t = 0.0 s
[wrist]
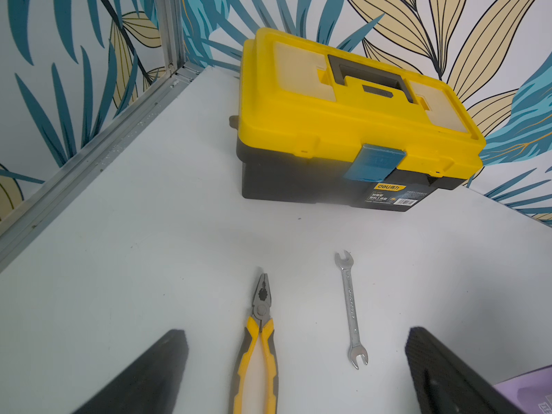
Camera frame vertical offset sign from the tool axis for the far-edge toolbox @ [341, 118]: up
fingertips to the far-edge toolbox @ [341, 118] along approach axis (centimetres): 20.9
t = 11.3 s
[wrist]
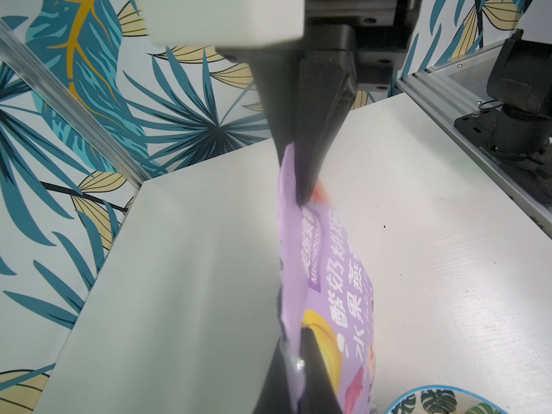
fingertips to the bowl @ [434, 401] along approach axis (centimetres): 3.7
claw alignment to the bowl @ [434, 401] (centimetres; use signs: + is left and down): [-11.1, +12.7]
